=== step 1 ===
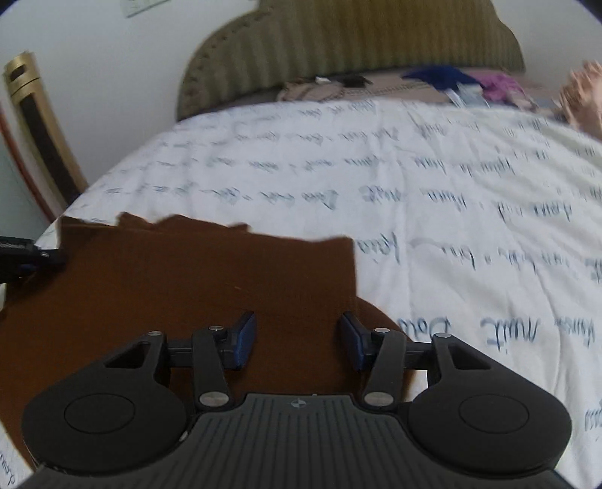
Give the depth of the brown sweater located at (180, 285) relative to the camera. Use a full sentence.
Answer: The distance from the camera to the brown sweater located at (180, 285) is 182 millimetres.
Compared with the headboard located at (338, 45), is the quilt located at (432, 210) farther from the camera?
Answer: no
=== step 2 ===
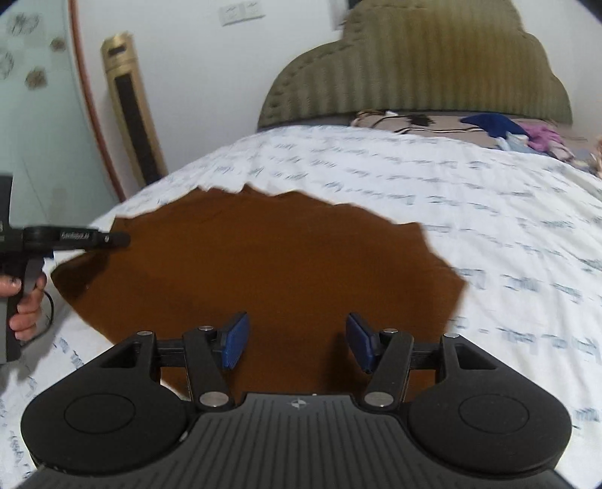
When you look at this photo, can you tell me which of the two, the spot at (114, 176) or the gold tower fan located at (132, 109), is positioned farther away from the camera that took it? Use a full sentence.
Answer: Comparing the gold tower fan located at (132, 109) and the spot at (114, 176), the more distant object is the spot at (114, 176).
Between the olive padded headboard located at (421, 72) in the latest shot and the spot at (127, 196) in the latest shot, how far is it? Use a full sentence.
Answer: The direct distance between the spot at (127, 196) in the latest shot and the olive padded headboard located at (421, 72) in the latest shot works out to 1503 millimetres.
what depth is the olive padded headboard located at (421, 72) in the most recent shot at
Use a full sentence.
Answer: Along the camera's viewing axis, the olive padded headboard located at (421, 72) in the most recent shot is 982 millimetres out.
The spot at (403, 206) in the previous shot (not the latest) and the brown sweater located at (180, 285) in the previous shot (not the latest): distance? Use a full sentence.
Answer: Taking depth into account, the spot at (403, 206) in the previous shot (not the latest) and the brown sweater located at (180, 285) in the previous shot (not the latest) are 192 millimetres apart.
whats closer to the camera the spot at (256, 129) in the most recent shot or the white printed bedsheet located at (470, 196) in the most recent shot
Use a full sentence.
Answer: Weighing the spot at (256, 129) in the most recent shot against the white printed bedsheet located at (470, 196) in the most recent shot for camera distance, the nearer is the white printed bedsheet located at (470, 196) in the most recent shot.
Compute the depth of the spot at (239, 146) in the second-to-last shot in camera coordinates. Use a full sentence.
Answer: Looking through the camera, the spot at (239, 146) in the second-to-last shot is about 376 millimetres away.
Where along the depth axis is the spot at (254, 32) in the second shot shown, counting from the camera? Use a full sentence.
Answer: From where the picture was taken, the spot at (254, 32) in the second shot shown is about 885 millimetres away.
